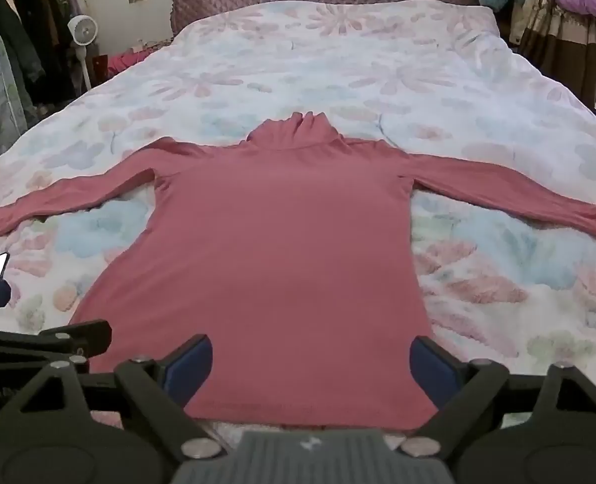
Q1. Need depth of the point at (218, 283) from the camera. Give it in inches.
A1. 15.3 in

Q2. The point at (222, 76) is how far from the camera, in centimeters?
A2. 110.8 cm

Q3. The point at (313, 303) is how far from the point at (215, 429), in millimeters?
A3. 153 mm

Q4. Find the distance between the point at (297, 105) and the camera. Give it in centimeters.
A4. 83.8 cm

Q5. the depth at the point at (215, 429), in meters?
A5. 0.273 m

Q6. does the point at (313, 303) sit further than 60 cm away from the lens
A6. no

